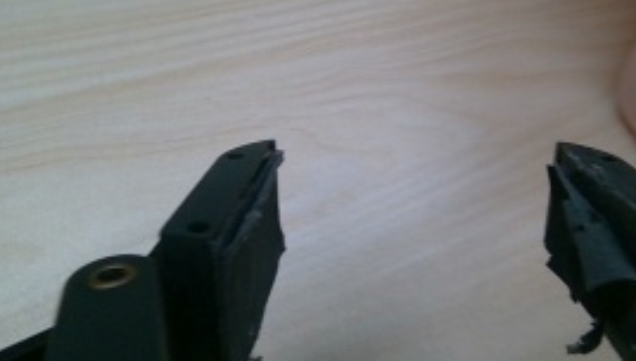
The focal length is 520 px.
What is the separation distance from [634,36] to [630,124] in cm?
4.9

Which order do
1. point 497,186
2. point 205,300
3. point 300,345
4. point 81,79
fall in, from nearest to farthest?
1. point 205,300
2. point 300,345
3. point 497,186
4. point 81,79

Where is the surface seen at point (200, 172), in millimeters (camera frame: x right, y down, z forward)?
(-35, -3, 161)

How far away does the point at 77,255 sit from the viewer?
0.492 feet

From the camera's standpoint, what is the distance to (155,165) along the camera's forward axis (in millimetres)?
163

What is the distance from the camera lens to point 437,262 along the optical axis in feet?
0.48

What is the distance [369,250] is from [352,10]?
0.319 ft

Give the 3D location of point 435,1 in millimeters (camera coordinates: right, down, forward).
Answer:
(47, -71, 198)

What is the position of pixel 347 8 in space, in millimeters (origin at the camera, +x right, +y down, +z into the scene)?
(12, -66, 196)

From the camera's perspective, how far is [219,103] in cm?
17.4

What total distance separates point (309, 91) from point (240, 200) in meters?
0.10

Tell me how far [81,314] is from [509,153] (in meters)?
0.14

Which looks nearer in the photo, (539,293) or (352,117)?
(539,293)

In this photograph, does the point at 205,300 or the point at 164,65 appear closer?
the point at 205,300

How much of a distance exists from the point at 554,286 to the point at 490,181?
3.6cm

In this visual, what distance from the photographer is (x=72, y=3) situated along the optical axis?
0.20m

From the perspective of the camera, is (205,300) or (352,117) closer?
(205,300)

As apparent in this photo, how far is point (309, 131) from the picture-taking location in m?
0.17

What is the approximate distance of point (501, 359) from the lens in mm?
132

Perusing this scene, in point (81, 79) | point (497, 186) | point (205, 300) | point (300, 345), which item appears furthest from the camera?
point (81, 79)

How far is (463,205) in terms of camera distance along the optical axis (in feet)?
0.50

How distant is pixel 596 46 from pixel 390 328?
0.446 feet

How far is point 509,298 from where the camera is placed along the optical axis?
14.0cm
